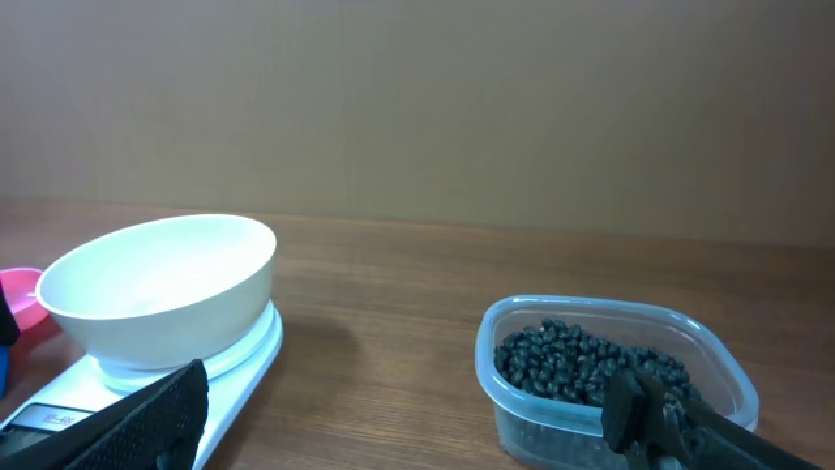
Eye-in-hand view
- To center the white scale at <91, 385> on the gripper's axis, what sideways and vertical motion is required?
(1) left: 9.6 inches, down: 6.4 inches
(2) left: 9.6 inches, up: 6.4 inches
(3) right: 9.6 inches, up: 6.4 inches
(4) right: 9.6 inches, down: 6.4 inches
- 1
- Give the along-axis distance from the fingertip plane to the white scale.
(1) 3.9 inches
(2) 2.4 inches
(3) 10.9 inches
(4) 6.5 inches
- 4
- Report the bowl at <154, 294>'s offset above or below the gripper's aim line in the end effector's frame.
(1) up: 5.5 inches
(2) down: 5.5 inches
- 2
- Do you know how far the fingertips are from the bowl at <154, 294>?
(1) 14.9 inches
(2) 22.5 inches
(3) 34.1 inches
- 1
